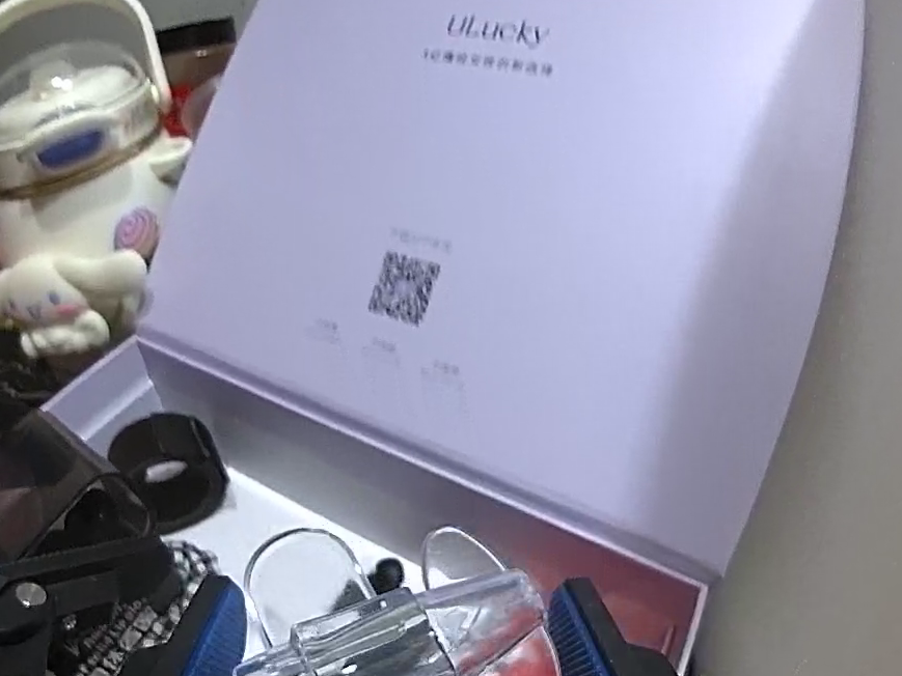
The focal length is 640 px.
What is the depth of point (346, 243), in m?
0.194
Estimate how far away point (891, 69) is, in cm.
11.2
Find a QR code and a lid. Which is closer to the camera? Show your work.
QR code: pixel (402, 293), depth ~ 18.5 cm
Lid: pixel (90, 79), depth ~ 20.6 cm
Compare the depths: 18.5 < 20.6
Closer: QR code
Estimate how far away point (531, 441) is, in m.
0.168
